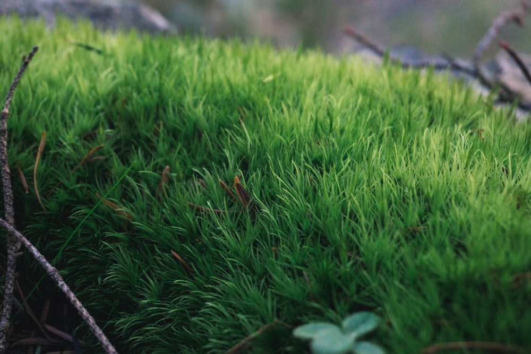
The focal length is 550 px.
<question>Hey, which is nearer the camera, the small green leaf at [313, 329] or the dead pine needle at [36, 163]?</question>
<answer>the small green leaf</answer>
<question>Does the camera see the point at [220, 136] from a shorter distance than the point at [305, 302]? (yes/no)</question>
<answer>no</answer>
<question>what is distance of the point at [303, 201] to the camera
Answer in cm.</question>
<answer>18.3 centimeters</answer>
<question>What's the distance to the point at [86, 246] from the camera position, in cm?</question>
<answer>20.0 centimeters</answer>
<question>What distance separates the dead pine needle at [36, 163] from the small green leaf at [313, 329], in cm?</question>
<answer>12.5 centimeters</answer>
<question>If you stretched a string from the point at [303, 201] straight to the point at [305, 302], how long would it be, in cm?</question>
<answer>3.5 centimeters</answer>
